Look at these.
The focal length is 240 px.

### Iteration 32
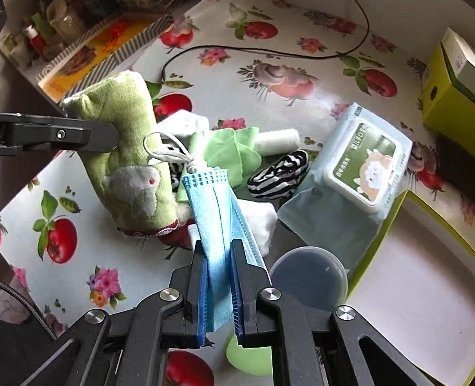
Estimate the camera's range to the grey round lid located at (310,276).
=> About 7.3 in.
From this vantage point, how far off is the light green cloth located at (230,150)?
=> I'd estimate 9.3 in.
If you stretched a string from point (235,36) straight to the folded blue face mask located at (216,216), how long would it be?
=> Approximately 16.5 in.

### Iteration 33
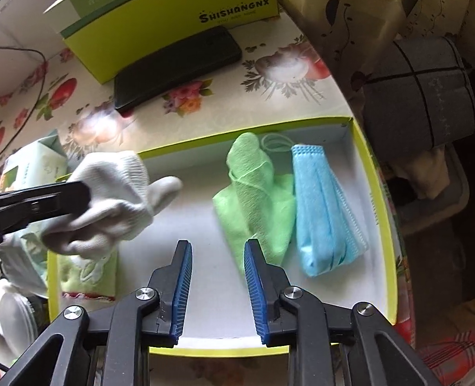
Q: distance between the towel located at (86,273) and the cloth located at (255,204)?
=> Straight line: 5.8 in.
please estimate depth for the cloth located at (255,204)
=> It's 6.1 in away.
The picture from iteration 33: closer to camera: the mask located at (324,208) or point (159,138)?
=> The mask located at (324,208), I think.
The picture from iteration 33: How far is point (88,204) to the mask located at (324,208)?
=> ~5.9 in

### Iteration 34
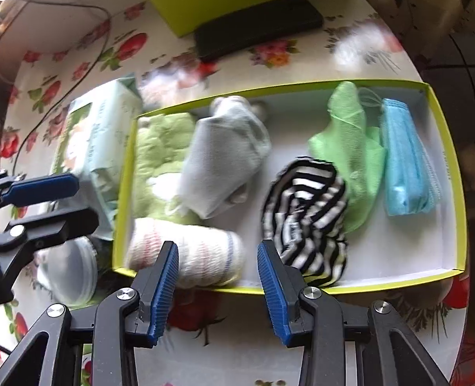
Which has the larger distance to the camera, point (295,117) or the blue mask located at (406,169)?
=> Point (295,117), it's more distant.
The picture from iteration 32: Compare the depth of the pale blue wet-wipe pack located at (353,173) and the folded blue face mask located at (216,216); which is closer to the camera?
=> The folded blue face mask.
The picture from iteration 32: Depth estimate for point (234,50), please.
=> Estimated at 14.9 in.
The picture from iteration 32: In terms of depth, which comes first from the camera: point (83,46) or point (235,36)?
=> That's point (235,36).
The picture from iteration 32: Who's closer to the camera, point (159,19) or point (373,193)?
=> I'd say point (373,193).
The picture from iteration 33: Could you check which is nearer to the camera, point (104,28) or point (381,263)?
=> It's point (381,263).
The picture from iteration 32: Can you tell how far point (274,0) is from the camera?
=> Approximately 16.6 in.
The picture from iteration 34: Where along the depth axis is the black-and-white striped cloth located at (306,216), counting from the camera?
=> The depth is 5.6 in.
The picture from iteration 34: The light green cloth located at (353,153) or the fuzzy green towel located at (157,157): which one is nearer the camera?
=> Pretty sure it's the light green cloth.
